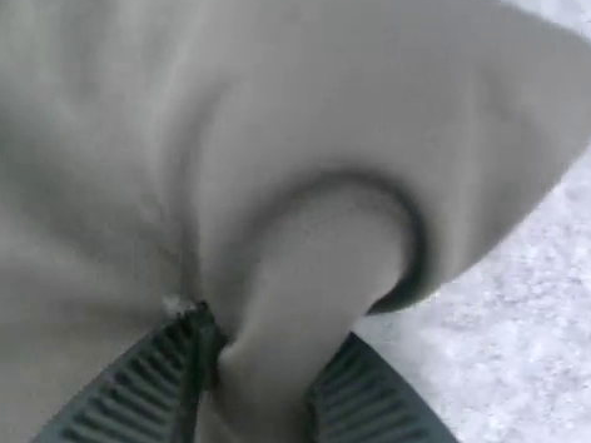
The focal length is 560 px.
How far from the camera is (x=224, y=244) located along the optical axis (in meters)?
0.137

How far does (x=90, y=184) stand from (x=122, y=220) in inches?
0.47

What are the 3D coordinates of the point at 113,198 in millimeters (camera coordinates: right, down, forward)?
(-46, -6, 144)

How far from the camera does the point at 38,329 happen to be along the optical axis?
14.5 cm

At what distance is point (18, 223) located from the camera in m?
0.139

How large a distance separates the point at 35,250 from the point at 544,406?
172 millimetres

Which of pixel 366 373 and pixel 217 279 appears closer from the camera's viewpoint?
pixel 366 373

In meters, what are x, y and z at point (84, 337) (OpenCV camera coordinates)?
(-0.055, 0.030, 0.148)

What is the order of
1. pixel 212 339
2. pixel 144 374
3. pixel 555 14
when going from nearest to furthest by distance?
pixel 144 374 → pixel 212 339 → pixel 555 14

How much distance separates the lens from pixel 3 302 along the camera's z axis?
0.141 m

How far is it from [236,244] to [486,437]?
0.392ft

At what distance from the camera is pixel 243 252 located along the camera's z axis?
5.37 inches

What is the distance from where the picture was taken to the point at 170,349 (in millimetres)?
112

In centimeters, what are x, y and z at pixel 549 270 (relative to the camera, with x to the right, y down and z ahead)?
(8.6, 1.7, 19.3)

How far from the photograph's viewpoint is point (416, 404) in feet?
0.318

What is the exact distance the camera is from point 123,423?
0.297ft

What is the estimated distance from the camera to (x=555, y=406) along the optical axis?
200mm

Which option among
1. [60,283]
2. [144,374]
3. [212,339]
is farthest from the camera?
[60,283]

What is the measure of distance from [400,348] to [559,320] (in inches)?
2.40

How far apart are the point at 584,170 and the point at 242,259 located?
0.127 m

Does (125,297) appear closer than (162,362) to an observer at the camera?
No

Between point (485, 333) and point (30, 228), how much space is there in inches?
5.60

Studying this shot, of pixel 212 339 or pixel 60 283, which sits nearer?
pixel 212 339
